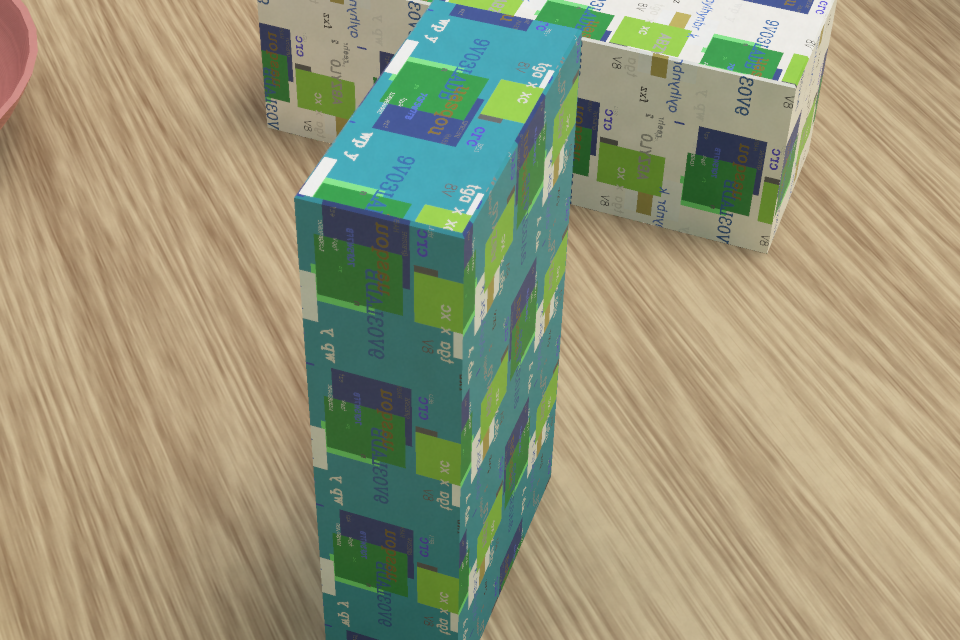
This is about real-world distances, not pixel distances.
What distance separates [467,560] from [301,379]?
14.0cm

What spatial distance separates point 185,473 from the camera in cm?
52.8

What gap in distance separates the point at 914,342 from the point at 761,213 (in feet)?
0.23

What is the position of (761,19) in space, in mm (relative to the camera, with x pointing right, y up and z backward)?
(99, 106, -591)

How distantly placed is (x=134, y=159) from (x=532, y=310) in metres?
0.26

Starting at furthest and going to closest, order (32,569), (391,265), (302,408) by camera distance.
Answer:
(302,408) → (32,569) → (391,265)

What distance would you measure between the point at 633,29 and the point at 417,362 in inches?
9.32

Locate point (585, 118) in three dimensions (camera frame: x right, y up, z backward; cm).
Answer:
(3.8, 7.2, -60.2)

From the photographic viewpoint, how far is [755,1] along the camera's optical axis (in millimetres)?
600

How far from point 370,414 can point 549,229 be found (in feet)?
0.24

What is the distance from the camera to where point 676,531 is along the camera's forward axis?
0.51m

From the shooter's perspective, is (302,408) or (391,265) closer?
(391,265)

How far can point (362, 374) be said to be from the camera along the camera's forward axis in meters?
0.40

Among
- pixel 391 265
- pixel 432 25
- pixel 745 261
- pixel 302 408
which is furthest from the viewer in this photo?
pixel 745 261

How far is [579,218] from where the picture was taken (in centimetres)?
62.5

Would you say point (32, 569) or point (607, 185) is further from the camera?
point (607, 185)

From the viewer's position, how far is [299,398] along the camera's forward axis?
21.77 inches

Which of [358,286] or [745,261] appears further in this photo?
[745,261]

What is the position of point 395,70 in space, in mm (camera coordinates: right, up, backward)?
(-20, 60, -401)

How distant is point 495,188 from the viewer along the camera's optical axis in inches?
14.65

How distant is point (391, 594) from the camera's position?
0.45 m

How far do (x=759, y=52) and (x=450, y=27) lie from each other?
0.19 meters

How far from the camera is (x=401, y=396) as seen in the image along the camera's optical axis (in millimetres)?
396
